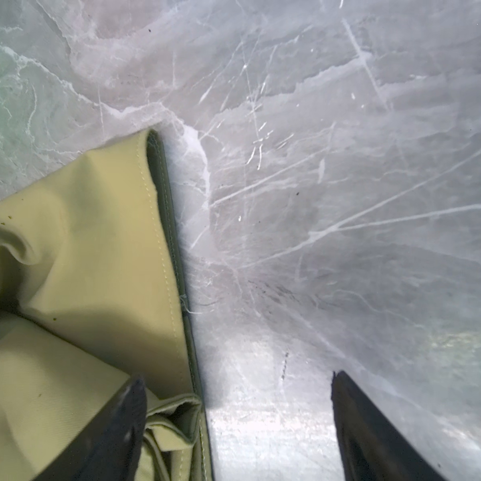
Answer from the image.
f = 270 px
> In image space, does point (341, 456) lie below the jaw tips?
yep
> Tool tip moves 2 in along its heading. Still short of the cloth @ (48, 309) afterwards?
yep
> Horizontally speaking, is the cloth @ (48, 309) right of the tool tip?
nope
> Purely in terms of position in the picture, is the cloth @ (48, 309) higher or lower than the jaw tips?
higher
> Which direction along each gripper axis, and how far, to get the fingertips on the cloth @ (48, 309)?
5.2 in to the left; 1.7 in down; 3.4 in forward
